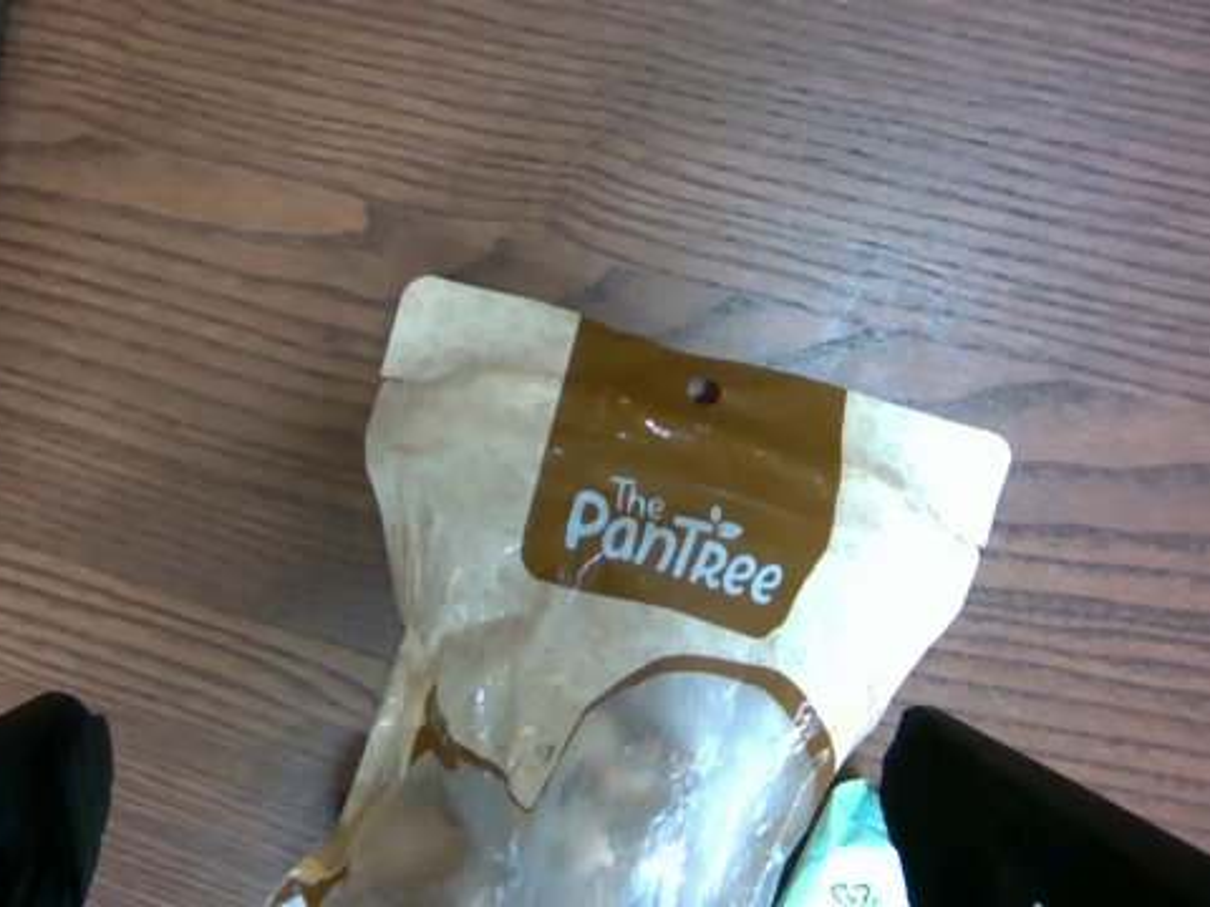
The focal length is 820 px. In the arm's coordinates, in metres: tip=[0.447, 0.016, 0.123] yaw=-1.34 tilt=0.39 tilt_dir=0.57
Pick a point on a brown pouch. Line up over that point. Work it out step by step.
Brown pouch: pixel (689, 525)
Going straight down, the gripper lands at: (536, 574)
Offset right in the image ≈ 0.033 m
Offset up in the image ≈ 0.011 m
Image right, in the arm's axes = (cos(yaw), sin(yaw)) = (cos(-1.34), sin(-1.34)) = (0.229, -0.973)
Image up, in the arm's axes = (-sin(yaw), cos(yaw)) = (0.973, 0.229)
Move = offset right × image right + offset up × image up = 0.033 × (0.229, -0.973) + 0.011 × (0.973, 0.229) = (0.018, -0.030) m
Goal = tip + move = (0.447, 0.016) + (0.018, -0.030) = (0.465, -0.014) m
Distance to move = √(0.018² + (-0.030)²) = 0.035 m
Lined up already (within 0.02 m)? 0.035 ≥ 0.02, so no
